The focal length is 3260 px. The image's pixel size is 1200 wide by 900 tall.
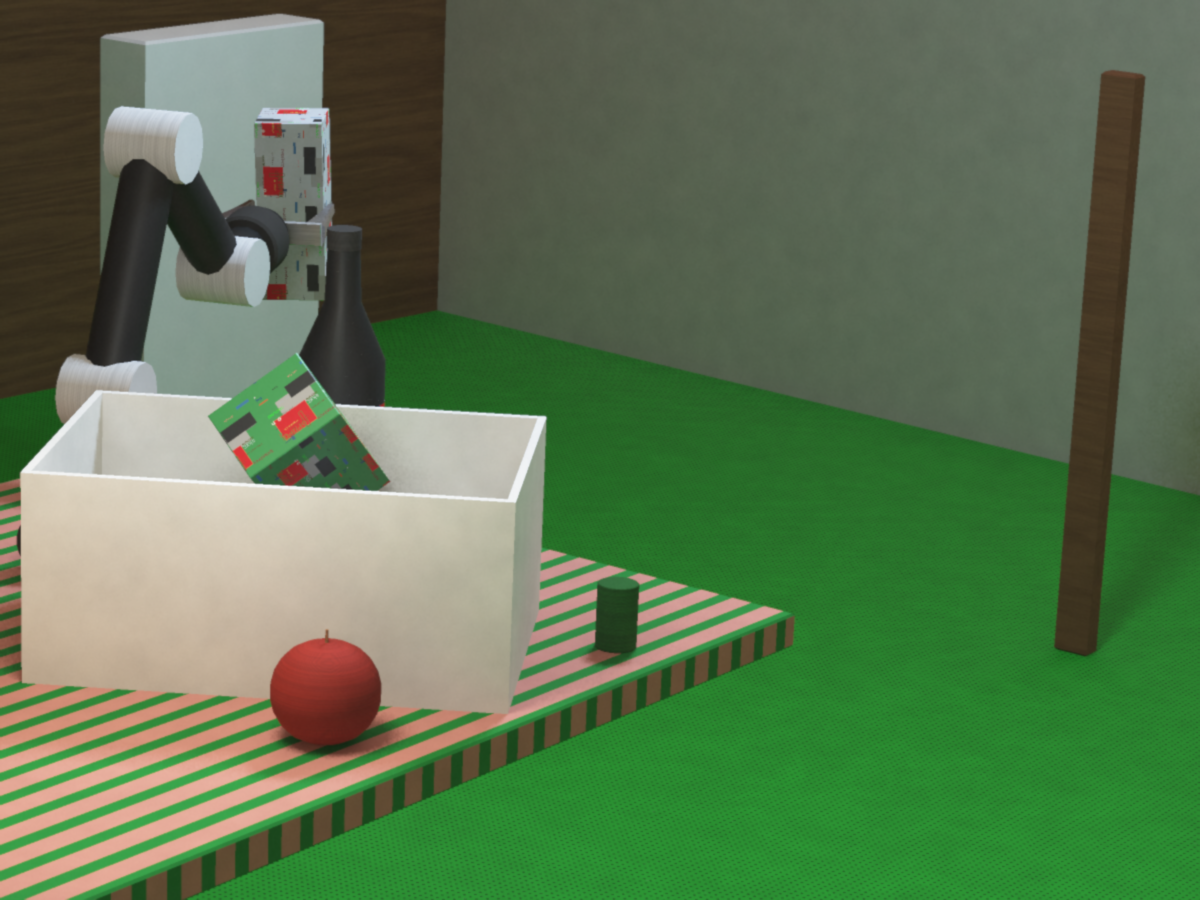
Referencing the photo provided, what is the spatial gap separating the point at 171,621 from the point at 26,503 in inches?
5.63

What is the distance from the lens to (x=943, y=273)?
5.96 metres

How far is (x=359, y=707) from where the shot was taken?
239.9cm

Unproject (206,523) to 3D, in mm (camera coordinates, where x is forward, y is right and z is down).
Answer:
(2488, -301, 56)

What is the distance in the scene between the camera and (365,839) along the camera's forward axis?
4.00 m

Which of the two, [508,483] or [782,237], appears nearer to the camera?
[508,483]

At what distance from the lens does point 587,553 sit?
17.038 ft

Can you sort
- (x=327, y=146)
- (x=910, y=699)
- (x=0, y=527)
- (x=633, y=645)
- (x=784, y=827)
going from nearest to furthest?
(x=633, y=645)
(x=0, y=527)
(x=327, y=146)
(x=784, y=827)
(x=910, y=699)

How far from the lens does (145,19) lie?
19.858 ft

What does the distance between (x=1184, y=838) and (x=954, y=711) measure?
507 millimetres

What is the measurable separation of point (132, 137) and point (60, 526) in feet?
2.11

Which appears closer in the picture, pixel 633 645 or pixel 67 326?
pixel 633 645

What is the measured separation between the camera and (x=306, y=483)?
259.7 centimetres

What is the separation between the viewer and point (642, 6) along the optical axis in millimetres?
6315

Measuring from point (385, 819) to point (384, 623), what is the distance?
1.60 m

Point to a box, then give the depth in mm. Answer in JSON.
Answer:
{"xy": [294, 191], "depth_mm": 3396}

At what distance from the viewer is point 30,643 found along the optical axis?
252.4 cm

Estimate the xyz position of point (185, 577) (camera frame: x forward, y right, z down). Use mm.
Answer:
(2501, -318, 98)
